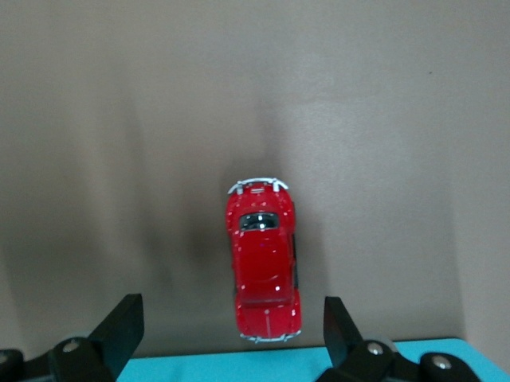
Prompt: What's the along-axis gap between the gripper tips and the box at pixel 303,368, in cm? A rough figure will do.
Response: I'd say 4 cm.

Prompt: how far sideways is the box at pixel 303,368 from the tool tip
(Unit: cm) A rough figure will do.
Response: That's 4 cm to the right.

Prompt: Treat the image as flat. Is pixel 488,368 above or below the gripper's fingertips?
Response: In the image, pixel 488,368 is below the gripper's fingertips.

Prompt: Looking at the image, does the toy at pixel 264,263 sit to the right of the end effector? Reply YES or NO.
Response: YES

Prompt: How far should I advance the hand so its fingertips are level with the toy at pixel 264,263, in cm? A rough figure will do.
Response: Approx. 3 cm.

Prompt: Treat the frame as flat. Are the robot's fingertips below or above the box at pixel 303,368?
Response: The robot's fingertips appear above the box at pixel 303,368 in the frame.

